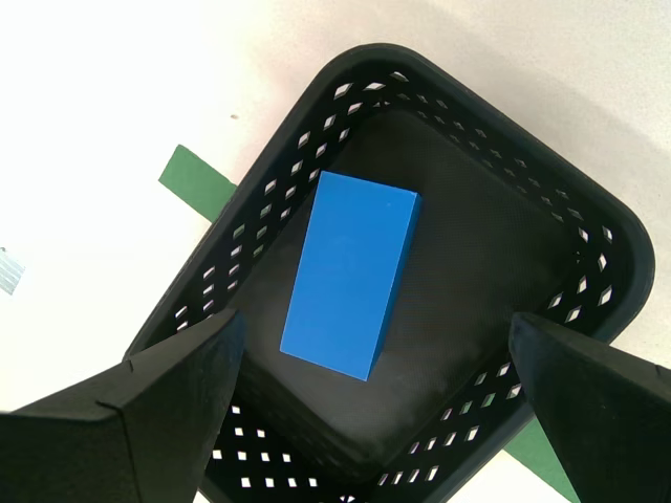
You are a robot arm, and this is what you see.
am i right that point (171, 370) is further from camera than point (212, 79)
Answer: No.
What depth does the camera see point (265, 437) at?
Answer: Seen from the camera, point (265, 437) lies at a depth of 8.1 inches.
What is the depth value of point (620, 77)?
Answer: Point (620, 77) is at a depth of 6.9 inches.
